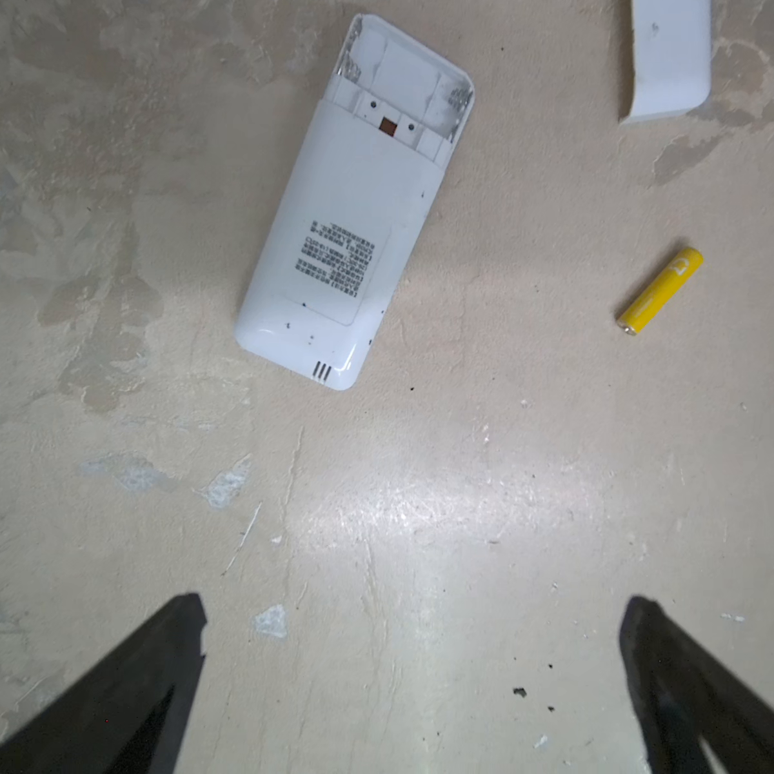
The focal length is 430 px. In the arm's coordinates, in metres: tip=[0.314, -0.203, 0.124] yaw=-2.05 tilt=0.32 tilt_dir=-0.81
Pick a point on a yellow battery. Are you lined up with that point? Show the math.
Yellow battery: at (676, 272)
Where the gripper would land: (378, 450)
Offset right in the picture ≈ 0.133 m
Offset up in the picture ≈ 0.076 m
Picture right, in the arm's axes = (cos(yaw), sin(yaw)) = (cos(-2.05), sin(-2.05)) = (-0.461, -0.887)
Picture up, in the arm's axes = (-sin(yaw), cos(yaw)) = (0.887, -0.461)
Move = offset right × picture right + offset up × picture up = 0.133 × (-0.461, -0.887) + 0.076 × (0.887, -0.461) = (0.006, -0.153) m
New position = tip + move = (0.314, -0.203) + (0.006, -0.153) = (0.320, -0.356) m
Distance to move = √(0.006² + (-0.153)²) = 0.153 m
Lined up (within 0.02 m)? 0.153 ≥ 0.02, so no
